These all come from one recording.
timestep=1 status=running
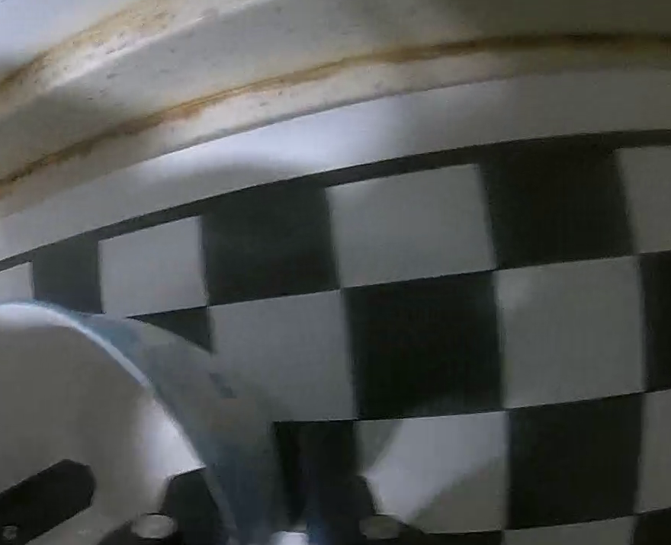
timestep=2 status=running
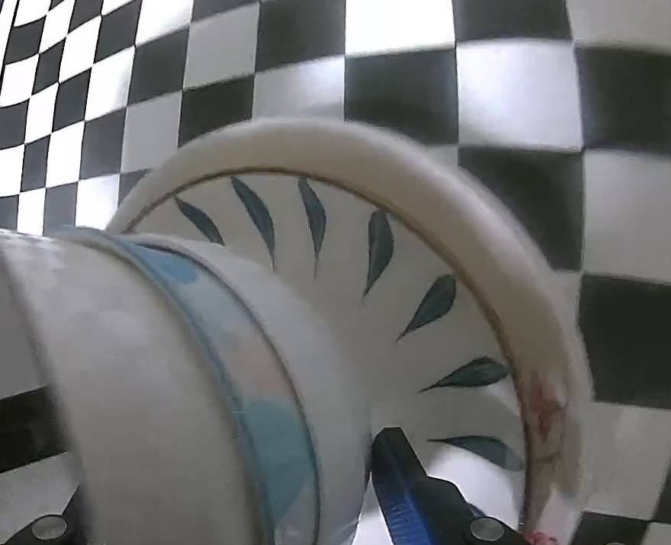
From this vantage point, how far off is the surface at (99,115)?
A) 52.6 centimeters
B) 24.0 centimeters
B)
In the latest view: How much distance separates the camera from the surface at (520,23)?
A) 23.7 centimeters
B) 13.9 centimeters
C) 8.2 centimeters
B)
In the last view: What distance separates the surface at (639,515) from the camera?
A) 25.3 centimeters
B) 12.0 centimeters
B)
